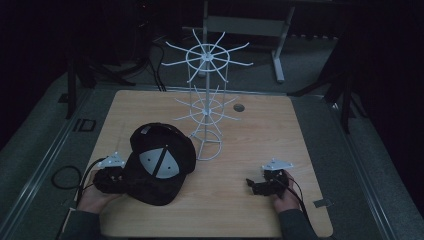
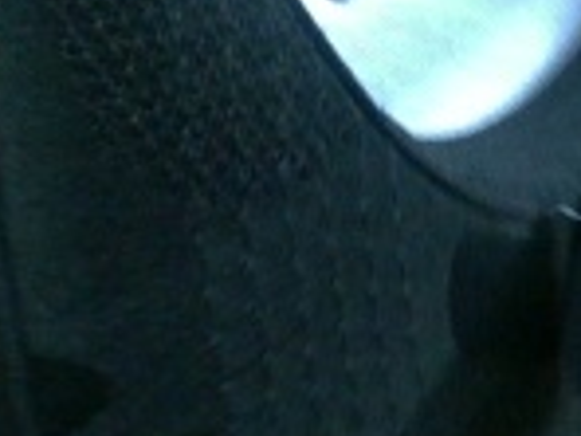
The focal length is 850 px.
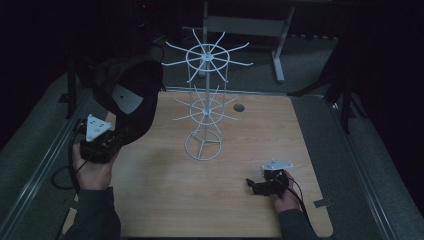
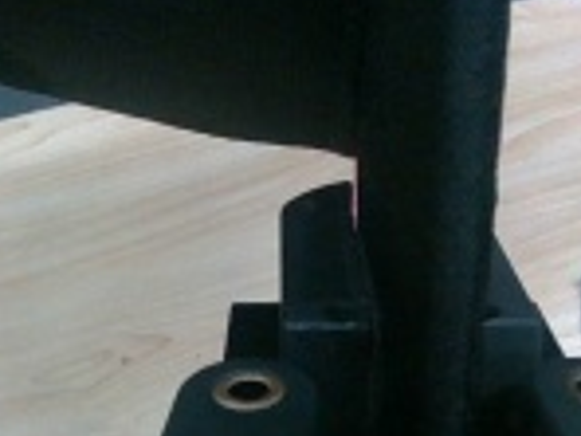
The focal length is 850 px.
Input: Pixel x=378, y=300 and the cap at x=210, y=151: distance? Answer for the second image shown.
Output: 24 mm or so.
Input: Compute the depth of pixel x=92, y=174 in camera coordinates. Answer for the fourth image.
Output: 451 mm.
